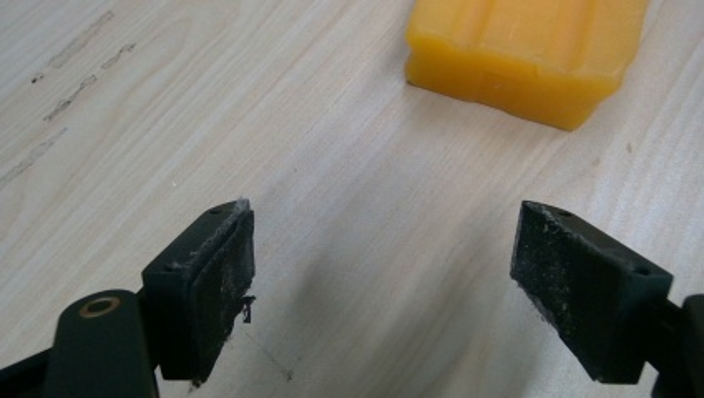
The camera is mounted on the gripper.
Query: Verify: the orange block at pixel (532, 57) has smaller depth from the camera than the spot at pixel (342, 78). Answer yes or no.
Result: Yes
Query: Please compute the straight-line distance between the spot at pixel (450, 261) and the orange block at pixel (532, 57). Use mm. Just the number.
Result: 71
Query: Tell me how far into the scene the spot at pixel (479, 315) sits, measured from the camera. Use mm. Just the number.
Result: 118
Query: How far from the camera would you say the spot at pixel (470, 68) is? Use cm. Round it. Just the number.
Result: 12
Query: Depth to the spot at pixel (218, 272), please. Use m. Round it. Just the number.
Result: 0.07
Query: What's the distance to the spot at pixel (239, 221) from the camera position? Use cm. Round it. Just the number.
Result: 9
